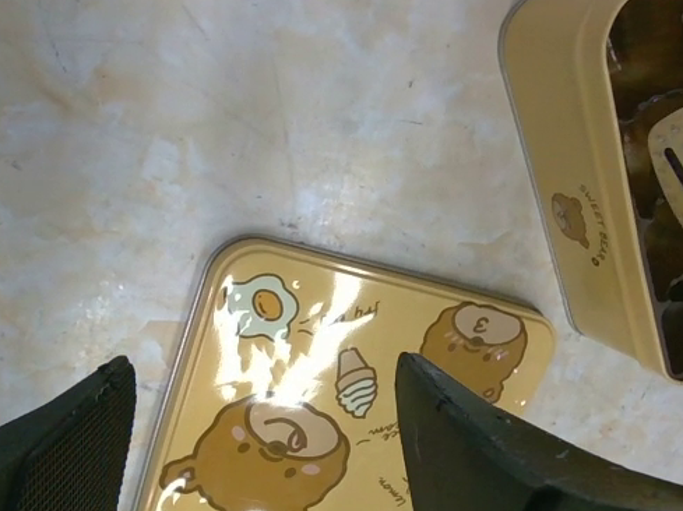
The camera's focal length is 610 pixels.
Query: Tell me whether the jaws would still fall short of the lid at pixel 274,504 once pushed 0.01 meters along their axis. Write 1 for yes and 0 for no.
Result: 1
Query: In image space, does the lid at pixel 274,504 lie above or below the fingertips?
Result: below
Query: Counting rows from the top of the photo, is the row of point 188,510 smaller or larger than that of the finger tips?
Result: larger
